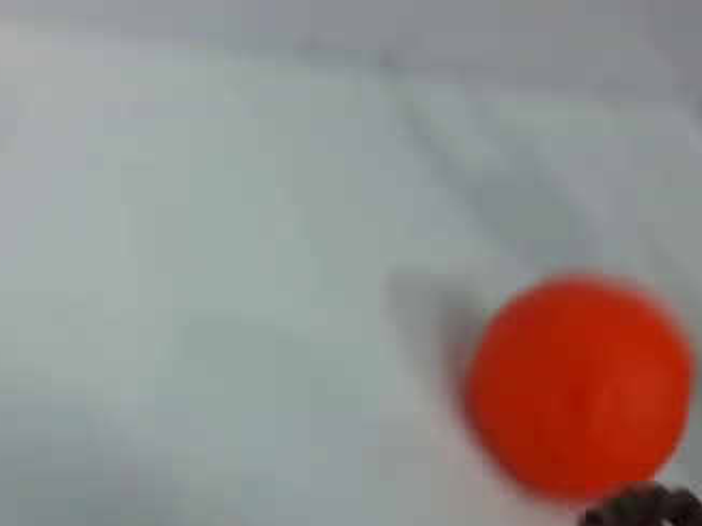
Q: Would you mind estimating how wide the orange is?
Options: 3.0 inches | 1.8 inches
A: 3.0 inches
